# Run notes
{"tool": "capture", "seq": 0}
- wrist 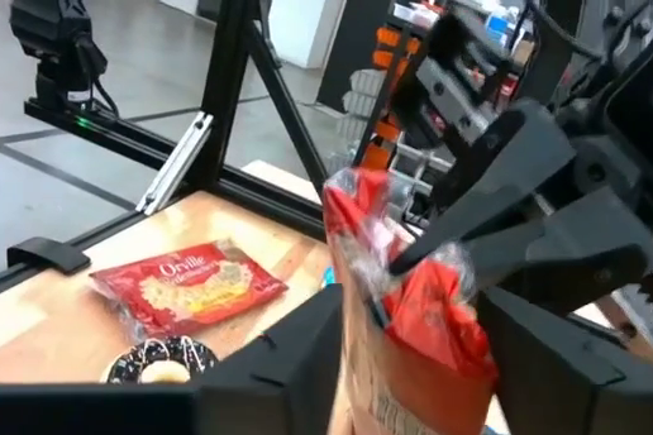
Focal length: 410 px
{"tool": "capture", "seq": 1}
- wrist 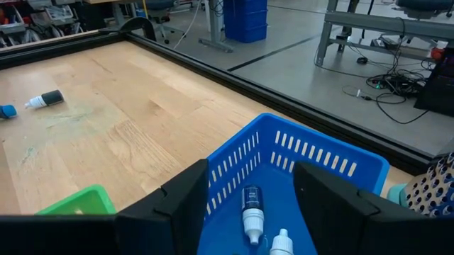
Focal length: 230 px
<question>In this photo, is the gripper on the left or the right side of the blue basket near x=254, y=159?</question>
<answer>Left.</answer>
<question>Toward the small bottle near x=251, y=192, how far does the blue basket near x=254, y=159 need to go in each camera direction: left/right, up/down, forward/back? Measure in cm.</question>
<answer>Left by 0.6 centimeters, down by 2.4 centimeters and back by 3.4 centimeters.</answer>
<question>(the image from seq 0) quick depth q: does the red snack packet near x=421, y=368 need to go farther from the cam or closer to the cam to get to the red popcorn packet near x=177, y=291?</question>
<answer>Farther.</answer>
